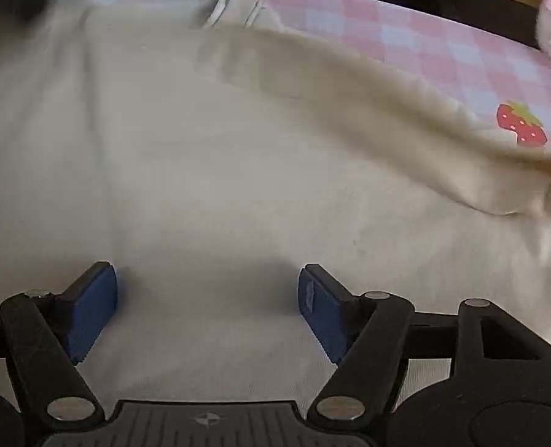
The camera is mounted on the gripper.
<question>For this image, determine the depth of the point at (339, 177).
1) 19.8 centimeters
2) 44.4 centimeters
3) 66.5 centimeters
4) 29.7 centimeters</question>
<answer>1)</answer>
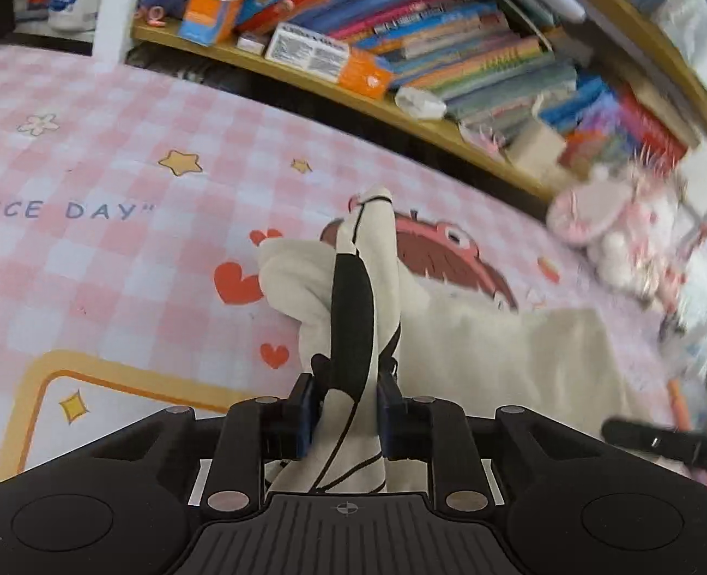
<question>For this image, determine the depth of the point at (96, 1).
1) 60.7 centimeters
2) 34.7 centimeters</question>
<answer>2)</answer>
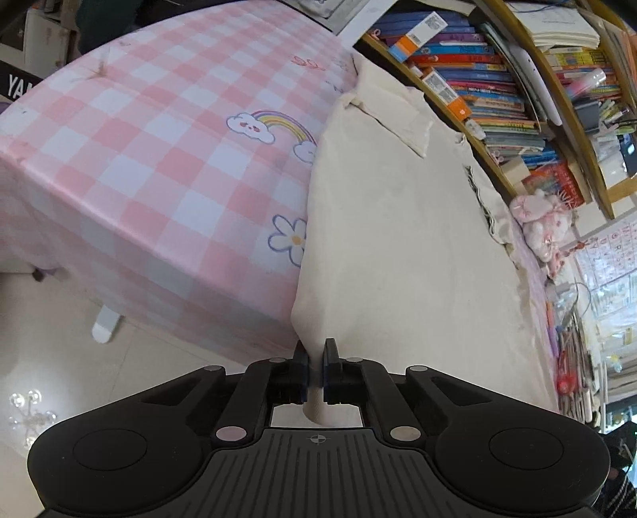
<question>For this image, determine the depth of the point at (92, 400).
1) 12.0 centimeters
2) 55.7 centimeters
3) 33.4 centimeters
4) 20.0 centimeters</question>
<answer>2)</answer>
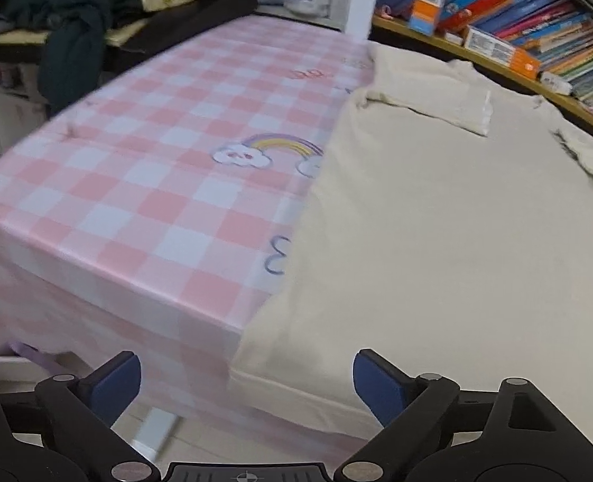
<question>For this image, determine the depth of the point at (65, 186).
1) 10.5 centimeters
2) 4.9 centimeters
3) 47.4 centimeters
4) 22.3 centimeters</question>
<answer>4)</answer>
